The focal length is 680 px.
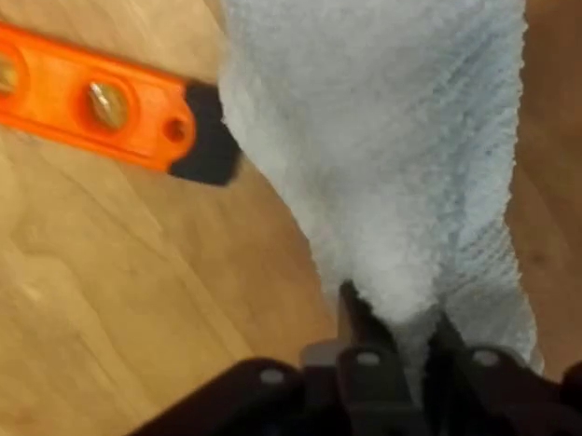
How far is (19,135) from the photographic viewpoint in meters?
0.316

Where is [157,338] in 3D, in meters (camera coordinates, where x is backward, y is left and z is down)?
(-0.342, 0.068, 0.061)

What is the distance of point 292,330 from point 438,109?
0.696 ft

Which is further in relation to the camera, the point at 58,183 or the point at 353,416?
the point at 58,183

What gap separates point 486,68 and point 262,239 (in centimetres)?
19.5

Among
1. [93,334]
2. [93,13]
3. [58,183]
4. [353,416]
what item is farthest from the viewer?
[93,334]

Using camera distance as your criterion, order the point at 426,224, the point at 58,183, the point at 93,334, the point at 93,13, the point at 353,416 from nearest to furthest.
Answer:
the point at 353,416, the point at 426,224, the point at 93,13, the point at 58,183, the point at 93,334

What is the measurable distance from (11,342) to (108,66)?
0.162 meters

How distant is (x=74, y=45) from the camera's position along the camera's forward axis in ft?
0.982

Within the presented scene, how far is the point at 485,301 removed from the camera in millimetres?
148

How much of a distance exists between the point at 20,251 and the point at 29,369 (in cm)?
6.8

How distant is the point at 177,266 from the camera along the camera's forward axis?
0.329 m

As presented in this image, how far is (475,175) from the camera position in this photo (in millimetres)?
140

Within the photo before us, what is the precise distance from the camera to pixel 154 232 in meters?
0.324

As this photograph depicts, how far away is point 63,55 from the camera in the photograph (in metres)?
0.286

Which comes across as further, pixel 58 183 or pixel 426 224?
pixel 58 183

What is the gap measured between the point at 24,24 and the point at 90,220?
9.3 cm

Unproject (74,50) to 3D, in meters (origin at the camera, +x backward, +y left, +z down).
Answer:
(-0.288, 0.092, -0.071)

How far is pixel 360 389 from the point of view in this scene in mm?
114

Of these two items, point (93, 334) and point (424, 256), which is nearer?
point (424, 256)

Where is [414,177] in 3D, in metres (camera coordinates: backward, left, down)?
(-0.139, -0.025, -0.008)

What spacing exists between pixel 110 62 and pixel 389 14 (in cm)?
18.1

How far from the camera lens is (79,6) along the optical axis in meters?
0.294
